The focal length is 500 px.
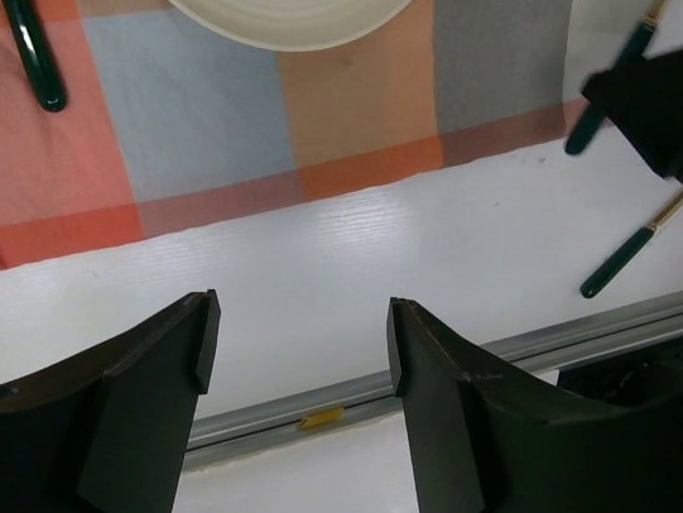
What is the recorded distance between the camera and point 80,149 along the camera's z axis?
0.28 metres

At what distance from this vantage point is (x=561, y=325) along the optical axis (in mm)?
480

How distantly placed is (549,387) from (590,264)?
418mm

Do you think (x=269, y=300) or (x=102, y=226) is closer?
(x=102, y=226)

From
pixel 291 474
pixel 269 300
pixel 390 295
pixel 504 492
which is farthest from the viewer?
pixel 291 474

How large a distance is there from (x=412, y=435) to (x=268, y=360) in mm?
278

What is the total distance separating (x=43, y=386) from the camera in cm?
7.8

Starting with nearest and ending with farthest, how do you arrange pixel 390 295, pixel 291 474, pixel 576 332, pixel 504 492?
pixel 504 492 < pixel 390 295 < pixel 291 474 < pixel 576 332

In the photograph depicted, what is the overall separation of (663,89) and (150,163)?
283 mm

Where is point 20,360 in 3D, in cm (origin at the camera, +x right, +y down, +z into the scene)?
(-21.6, 7.0, 32.3)

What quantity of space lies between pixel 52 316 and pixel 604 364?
0.50 metres

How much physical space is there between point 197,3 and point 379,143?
5.53 inches

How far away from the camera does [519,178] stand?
38.8 centimetres

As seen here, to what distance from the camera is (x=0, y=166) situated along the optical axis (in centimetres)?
26.4

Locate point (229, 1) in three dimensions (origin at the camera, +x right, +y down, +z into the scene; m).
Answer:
(-0.061, -0.138, 0.264)

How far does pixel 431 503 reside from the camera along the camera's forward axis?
102 millimetres

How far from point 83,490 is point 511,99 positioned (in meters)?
0.35

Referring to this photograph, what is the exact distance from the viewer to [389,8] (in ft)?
0.92

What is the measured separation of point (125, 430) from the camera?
0.287 feet

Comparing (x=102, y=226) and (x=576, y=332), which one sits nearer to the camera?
(x=102, y=226)

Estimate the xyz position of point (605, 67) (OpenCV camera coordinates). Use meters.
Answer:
(0.191, -0.137, 0.363)

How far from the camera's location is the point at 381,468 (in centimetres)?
47.6

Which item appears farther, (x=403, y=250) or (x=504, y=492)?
(x=403, y=250)
